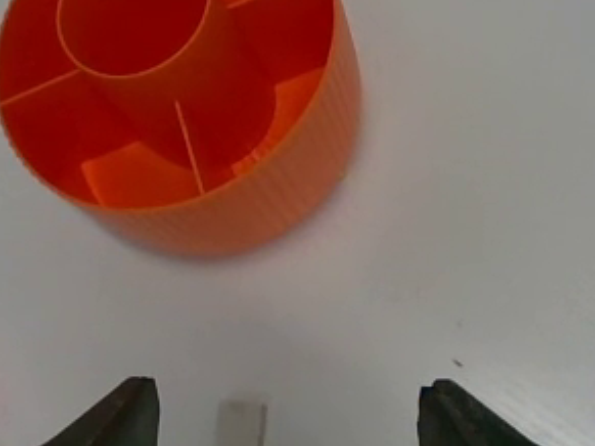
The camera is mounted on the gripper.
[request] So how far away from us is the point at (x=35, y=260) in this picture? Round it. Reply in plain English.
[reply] Measured from the camera, the point at (x=35, y=260) is 16 inches away.
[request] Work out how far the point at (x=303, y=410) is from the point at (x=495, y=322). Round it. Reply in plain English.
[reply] From the point at (x=303, y=410) to the point at (x=495, y=322) it is 4 inches.
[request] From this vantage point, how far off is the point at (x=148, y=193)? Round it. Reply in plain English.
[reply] The point at (x=148, y=193) sits 15 inches from the camera.
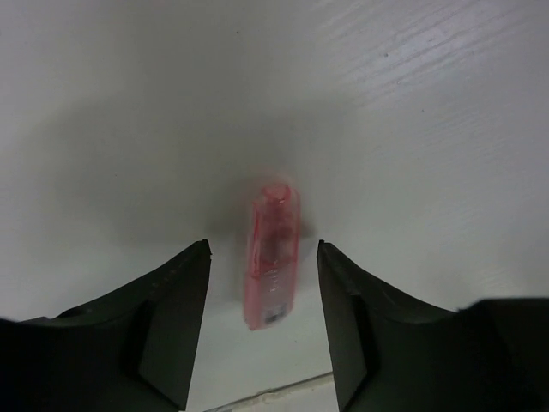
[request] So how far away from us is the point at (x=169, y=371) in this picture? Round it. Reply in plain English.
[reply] Measured from the camera, the point at (x=169, y=371) is 4 inches away.
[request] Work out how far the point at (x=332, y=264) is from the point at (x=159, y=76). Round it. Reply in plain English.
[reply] From the point at (x=332, y=264) to the point at (x=159, y=76) it is 3 inches.
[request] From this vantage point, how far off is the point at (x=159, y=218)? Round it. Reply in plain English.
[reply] The point at (x=159, y=218) sits 6 inches from the camera.
